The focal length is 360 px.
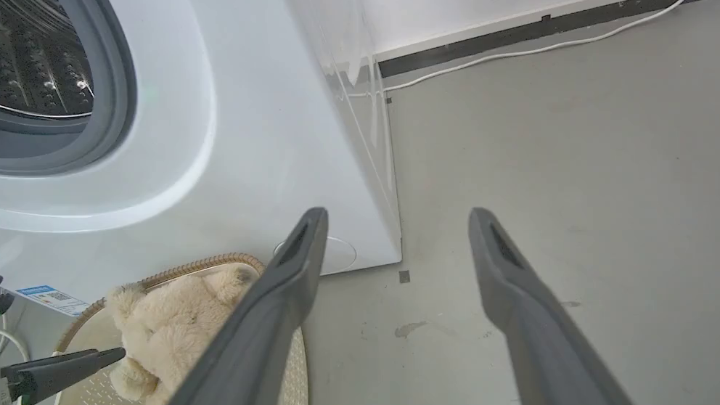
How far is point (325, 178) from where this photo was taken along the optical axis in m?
0.380

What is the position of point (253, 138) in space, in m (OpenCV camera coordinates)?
(-0.099, -0.059, 0.336)

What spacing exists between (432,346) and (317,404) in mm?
170

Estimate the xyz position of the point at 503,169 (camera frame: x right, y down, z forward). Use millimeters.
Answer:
(253, -60, 612)

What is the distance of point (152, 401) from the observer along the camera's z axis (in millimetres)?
417

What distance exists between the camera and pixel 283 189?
392 millimetres

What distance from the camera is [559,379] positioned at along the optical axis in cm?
6.0

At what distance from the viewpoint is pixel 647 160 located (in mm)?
535

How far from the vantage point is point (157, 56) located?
11.62 inches

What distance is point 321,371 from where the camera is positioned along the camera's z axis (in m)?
0.500

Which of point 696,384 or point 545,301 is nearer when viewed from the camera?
point 545,301

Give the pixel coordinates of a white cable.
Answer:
[542,50]

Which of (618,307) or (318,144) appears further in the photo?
(618,307)

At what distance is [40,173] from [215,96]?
0.255 meters

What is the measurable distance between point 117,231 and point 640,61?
0.943 m

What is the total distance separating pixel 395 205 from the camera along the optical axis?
59.0cm

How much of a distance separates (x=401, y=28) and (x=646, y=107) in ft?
1.692

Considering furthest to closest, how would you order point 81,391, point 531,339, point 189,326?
1. point 81,391
2. point 189,326
3. point 531,339
